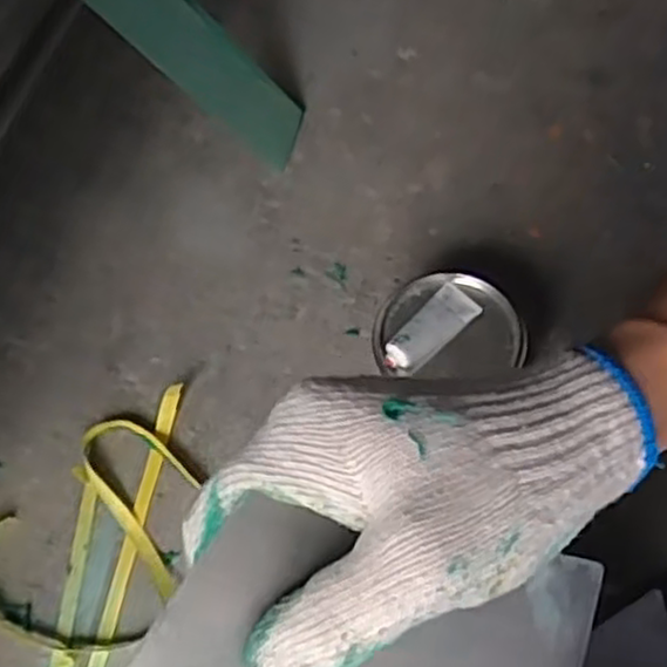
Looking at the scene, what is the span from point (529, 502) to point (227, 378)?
0.71 meters

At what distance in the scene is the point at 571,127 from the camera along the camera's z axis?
3.361ft

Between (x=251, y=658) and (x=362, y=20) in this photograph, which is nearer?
(x=251, y=658)

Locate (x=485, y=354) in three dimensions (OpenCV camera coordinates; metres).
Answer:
(0.148, 0.020, 0.807)

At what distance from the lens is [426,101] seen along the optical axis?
1.05 meters

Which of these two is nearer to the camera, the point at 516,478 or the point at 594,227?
the point at 516,478

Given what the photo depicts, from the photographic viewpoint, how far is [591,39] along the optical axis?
3.554ft

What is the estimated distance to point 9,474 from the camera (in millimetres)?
900

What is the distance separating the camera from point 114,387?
3.044 ft

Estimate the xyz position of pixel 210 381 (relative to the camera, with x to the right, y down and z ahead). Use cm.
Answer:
(-12.7, 5.0, 91.0)

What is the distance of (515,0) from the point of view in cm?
108.9

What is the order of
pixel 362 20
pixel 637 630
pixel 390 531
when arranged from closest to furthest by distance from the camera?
pixel 390 531 → pixel 637 630 → pixel 362 20

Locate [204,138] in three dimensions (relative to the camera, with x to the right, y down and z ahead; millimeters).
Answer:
(-159, -244, 1085)

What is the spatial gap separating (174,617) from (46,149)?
37.20 inches

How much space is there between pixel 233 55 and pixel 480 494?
860mm

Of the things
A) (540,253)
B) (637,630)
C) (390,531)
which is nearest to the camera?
(390,531)

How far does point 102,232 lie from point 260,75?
259 millimetres

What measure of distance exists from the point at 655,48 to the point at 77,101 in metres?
0.73

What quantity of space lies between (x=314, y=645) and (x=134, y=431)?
0.70 meters

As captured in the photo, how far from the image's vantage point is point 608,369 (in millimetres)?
245

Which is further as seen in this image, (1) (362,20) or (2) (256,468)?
(1) (362,20)

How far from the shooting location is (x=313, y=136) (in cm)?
104.5

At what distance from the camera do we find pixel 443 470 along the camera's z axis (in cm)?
22.0
